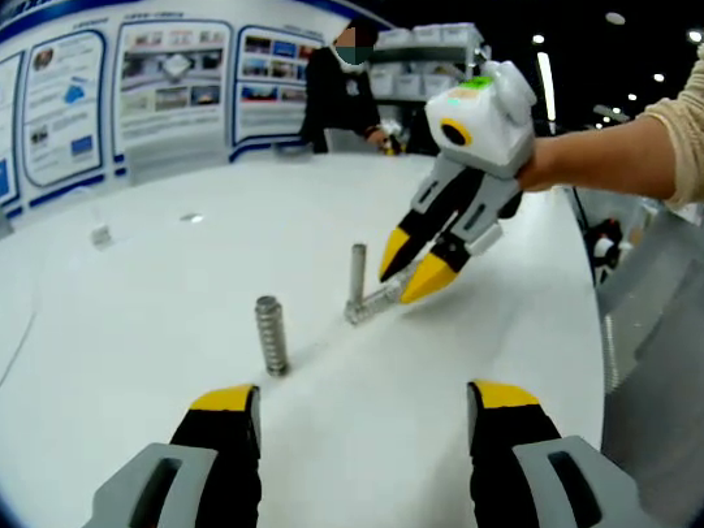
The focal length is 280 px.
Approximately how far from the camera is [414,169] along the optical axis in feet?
3.330

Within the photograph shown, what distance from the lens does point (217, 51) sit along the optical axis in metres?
1.450

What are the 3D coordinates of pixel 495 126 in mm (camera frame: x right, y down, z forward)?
(95, -91, 150)

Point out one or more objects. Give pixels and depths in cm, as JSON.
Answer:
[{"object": "bare pin", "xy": [357, 272], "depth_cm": 21.6}, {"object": "loose spring", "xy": [376, 307], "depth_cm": 23.9}]

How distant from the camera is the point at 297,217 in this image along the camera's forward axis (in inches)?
17.26

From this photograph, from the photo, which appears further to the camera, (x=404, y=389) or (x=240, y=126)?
(x=240, y=126)

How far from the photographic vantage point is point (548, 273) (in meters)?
0.305

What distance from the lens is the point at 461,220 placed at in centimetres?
20.0

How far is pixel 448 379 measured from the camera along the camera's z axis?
170mm

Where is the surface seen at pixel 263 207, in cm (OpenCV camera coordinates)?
(-16.3, -10.3, 48.2)

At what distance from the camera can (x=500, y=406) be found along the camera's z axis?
81 millimetres

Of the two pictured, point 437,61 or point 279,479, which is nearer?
point 279,479

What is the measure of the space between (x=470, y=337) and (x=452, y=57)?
2.867 metres

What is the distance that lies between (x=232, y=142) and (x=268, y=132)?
0.349m

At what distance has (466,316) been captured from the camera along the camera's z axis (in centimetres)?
23.1

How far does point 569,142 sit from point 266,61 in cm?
243.8

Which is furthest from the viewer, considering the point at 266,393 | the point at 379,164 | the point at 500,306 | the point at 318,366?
the point at 379,164

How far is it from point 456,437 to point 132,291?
319 millimetres
